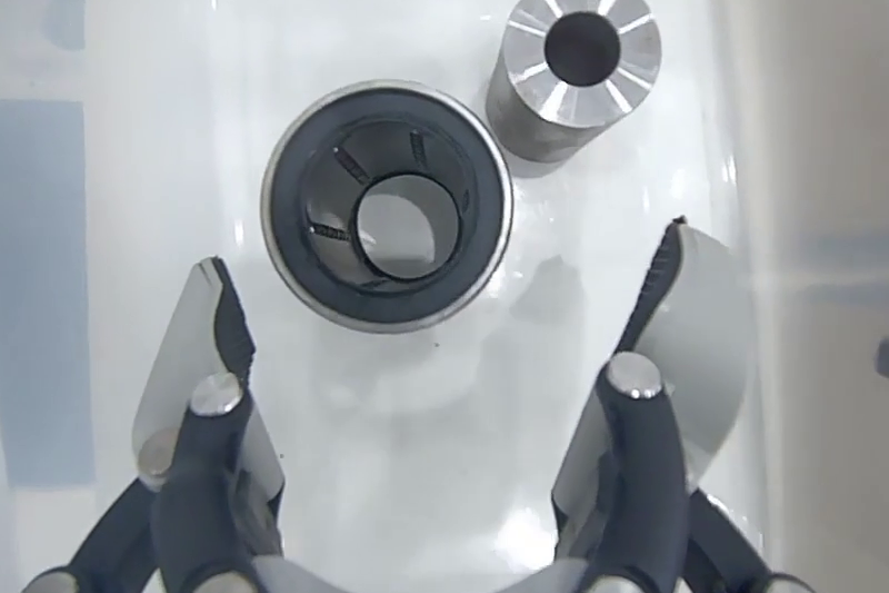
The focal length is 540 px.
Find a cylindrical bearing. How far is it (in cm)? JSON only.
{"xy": [578, 61], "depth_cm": 12.9}
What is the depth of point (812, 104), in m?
0.14
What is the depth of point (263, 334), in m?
0.18
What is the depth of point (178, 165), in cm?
17.4
